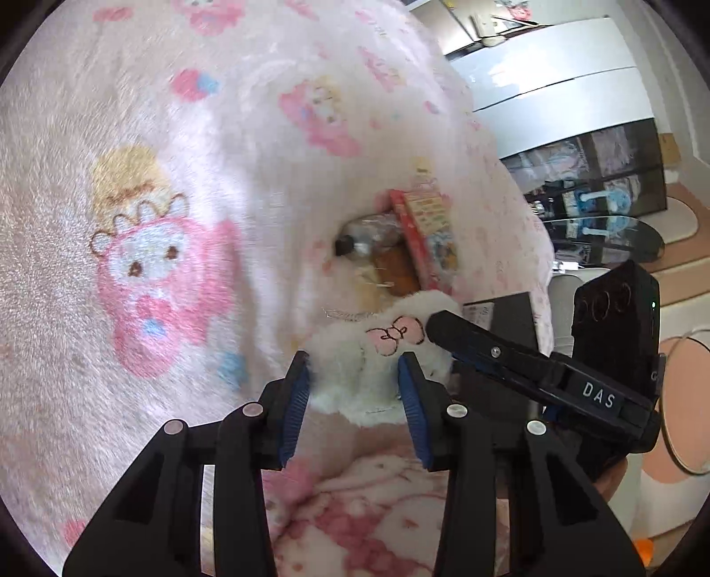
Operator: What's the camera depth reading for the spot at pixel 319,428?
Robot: ~0.153 meters
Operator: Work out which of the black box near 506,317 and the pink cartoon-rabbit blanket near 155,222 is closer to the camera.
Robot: the pink cartoon-rabbit blanket
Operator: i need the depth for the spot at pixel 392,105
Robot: ~0.300 meters
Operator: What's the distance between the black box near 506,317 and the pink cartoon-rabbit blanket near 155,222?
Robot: ~0.368 meters
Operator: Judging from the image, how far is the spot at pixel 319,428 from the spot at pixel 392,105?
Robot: ~0.368 meters
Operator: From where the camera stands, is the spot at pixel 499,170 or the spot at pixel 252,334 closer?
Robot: the spot at pixel 252,334
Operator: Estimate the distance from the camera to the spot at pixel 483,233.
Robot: ~0.512 meters
